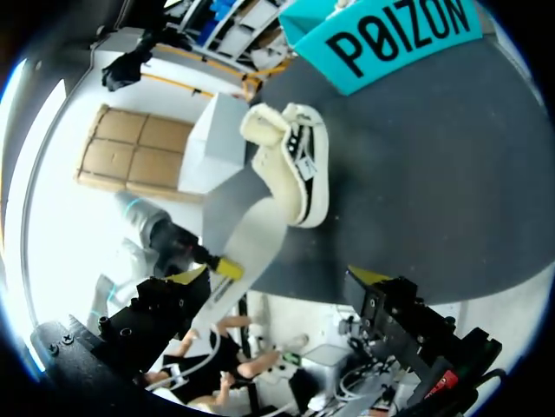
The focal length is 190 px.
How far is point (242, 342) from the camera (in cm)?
155.9
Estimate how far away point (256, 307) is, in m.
1.545
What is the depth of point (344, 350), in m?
0.747
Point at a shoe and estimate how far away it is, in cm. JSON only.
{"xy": [290, 161], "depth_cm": 27.5}
